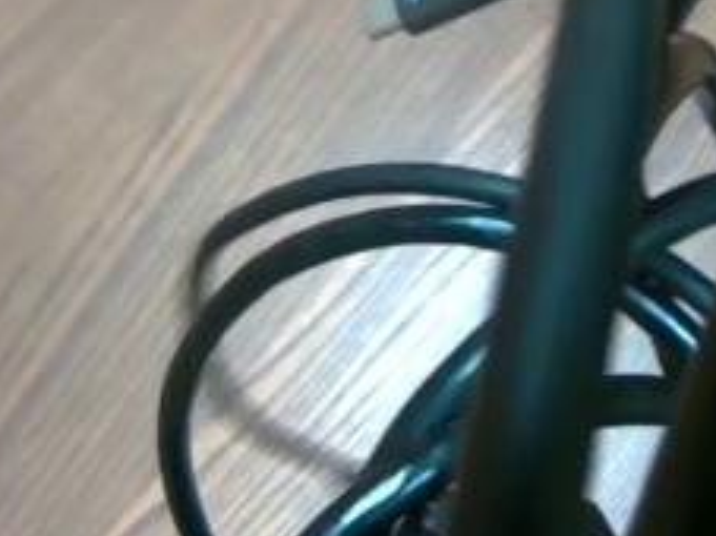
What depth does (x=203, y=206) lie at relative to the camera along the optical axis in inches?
19.22

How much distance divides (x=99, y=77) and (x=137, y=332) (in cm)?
13.3

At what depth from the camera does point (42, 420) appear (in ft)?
1.560

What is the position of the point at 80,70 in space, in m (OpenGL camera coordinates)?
(-0.134, 0.098, -0.526)

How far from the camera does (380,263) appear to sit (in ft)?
1.509

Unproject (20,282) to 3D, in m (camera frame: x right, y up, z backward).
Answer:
(-0.150, -0.005, -0.499)

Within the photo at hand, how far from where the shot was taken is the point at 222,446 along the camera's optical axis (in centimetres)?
45.4

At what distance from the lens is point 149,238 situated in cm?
49.0

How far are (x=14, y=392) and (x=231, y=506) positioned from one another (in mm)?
113

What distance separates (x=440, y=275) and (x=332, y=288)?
0.156 feet

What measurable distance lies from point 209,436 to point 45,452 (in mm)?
72

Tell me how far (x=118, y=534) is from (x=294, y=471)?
7.7cm

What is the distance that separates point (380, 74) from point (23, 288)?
0.189 m

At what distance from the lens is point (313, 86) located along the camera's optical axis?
494mm

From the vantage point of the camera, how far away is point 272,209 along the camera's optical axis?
47.6 cm

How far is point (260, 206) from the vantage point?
47.8 centimetres

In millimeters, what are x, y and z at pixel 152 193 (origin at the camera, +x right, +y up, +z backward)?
(-93, 35, -497)

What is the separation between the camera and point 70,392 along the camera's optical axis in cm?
47.7
